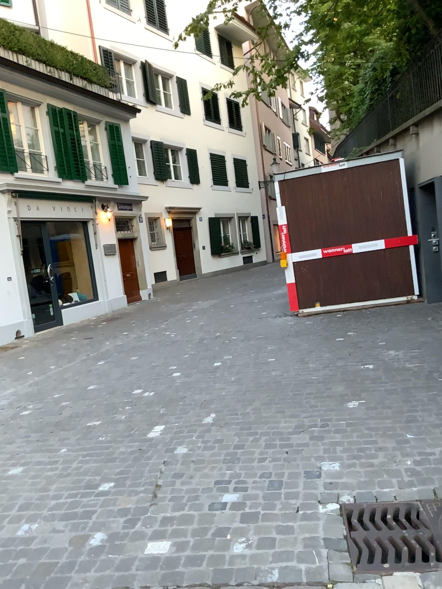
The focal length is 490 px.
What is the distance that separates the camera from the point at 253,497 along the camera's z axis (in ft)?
8.66

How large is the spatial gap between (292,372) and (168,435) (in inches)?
66.0

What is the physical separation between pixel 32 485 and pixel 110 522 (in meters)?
0.84

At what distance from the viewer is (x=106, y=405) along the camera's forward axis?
4.70m

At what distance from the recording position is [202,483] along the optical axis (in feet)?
9.41

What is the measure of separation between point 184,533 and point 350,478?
37.8 inches

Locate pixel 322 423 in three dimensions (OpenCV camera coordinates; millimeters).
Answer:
(732, 969, 3510)

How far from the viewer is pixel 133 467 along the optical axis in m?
3.21

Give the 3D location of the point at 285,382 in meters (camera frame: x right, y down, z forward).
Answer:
(0.62, 0.89, 4.66)

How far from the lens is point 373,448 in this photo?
301 centimetres

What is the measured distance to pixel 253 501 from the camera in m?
2.59

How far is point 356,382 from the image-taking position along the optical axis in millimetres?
4312

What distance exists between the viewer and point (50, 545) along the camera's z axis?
8.07ft

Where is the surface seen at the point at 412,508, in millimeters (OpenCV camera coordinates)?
(940, 1080, 2400)

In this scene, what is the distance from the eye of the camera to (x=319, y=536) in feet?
7.37
